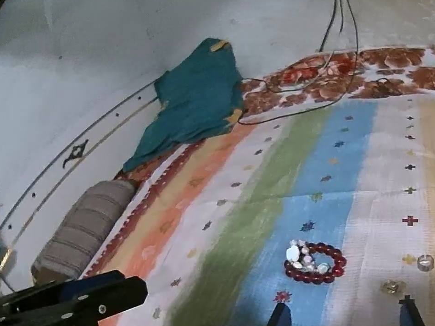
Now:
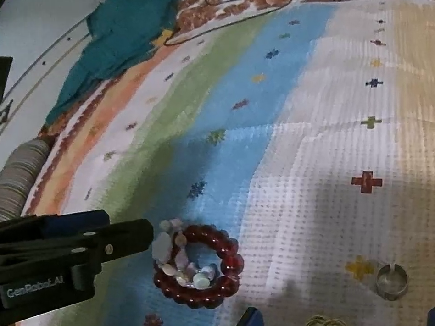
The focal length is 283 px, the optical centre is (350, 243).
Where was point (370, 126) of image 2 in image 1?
[410, 192]
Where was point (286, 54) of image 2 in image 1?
[349, 144]
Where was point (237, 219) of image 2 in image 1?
[340, 240]
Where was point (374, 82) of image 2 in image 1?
[410, 166]
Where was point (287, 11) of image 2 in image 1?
[340, 106]
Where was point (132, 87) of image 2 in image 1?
[222, 154]
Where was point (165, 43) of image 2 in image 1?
[239, 121]
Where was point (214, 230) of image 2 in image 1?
[326, 245]
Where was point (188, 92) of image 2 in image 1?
[281, 166]
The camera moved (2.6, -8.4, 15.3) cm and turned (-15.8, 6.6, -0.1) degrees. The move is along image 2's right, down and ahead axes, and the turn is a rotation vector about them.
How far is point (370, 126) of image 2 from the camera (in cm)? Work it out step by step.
Match in image 1: (410, 192)
Lens distortion: too large to triangulate
Estimated depth ~ 20.7 cm
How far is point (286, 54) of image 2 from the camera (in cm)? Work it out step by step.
Match in image 1: (349, 144)
Lens distortion: too large to triangulate
Estimated depth ~ 29.4 cm
